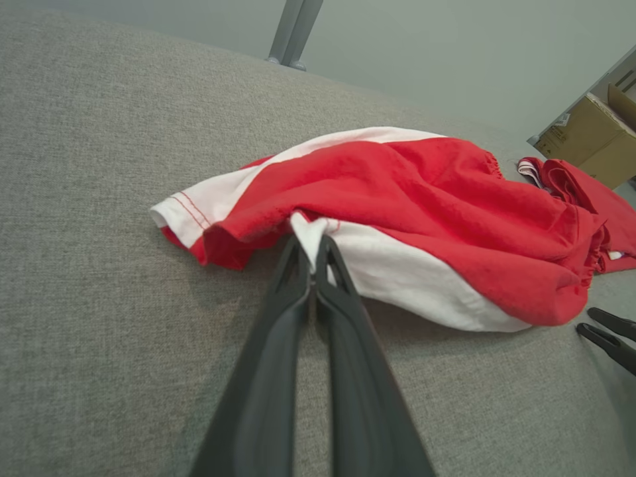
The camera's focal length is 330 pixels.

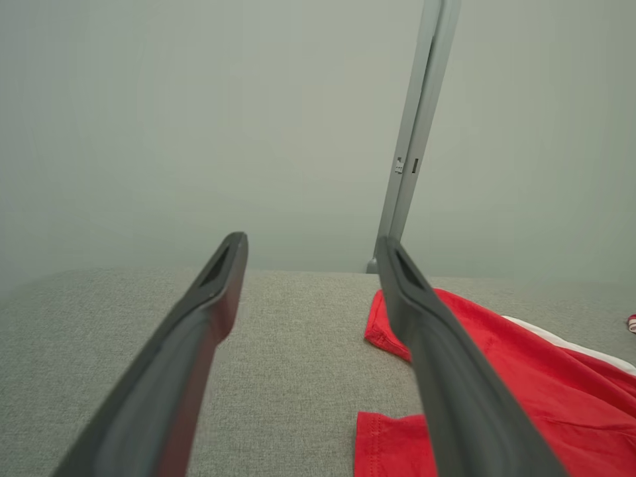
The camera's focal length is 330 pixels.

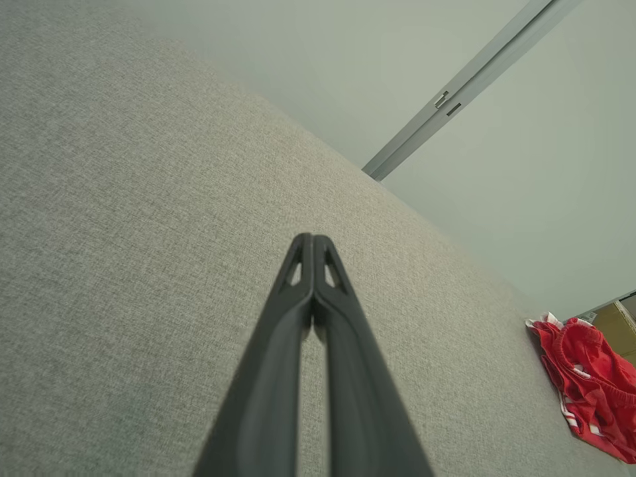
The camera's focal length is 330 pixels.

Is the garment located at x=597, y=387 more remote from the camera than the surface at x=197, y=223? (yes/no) Yes
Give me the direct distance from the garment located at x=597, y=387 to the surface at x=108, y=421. 49.3 centimetres
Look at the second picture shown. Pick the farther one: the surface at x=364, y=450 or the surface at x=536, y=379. The surface at x=536, y=379
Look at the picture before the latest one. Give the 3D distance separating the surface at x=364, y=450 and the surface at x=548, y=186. 75.6 centimetres
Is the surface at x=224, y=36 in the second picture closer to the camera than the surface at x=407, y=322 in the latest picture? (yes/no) No
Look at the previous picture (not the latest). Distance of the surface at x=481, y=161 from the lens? 70.0 centimetres
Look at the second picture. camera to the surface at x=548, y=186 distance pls 73.7 centimetres
